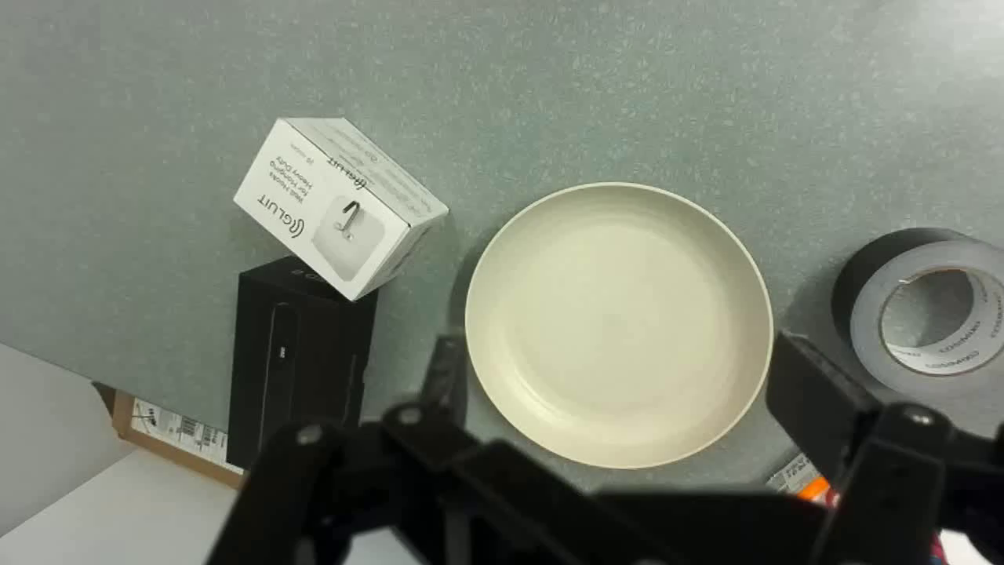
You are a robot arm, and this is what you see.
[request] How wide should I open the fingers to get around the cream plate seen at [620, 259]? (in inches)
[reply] 9.9
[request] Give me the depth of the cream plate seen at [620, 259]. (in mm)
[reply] 493
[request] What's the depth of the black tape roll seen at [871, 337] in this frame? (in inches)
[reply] 16.3
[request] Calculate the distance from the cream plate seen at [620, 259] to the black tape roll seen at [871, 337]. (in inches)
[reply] 7.6
